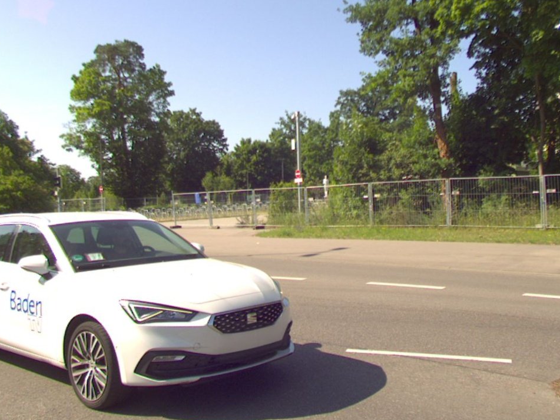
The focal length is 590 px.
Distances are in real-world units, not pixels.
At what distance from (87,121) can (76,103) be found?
6.76 metres

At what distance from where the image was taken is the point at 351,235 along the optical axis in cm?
2337

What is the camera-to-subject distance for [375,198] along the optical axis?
25.2m

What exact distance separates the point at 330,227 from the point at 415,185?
4.28 metres

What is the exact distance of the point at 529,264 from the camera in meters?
13.8

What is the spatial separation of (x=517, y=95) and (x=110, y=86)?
2171 inches

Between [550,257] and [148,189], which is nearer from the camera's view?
[550,257]

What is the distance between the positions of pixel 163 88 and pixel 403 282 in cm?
6603

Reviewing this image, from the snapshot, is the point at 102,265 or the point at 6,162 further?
the point at 6,162

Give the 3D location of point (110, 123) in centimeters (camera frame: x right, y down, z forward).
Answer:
(-1989, -986, 6871)

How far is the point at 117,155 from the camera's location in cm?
6991

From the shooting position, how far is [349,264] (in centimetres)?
1523

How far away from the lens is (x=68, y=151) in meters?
73.9

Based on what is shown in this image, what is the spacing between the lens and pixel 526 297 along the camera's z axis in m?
9.41

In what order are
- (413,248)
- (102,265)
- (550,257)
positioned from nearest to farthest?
(102,265), (550,257), (413,248)

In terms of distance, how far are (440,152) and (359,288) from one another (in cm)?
1627

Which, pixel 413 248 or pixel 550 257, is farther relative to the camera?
pixel 413 248

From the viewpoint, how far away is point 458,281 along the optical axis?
11.3 m

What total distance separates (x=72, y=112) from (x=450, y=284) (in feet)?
234

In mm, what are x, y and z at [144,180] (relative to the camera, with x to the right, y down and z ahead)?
(-16872, -3615, 73104)

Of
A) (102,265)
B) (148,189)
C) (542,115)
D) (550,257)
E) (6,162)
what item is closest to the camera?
(102,265)

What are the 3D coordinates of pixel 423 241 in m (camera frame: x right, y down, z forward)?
(4.84, 1.01, 19.97)

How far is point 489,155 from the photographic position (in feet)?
84.2
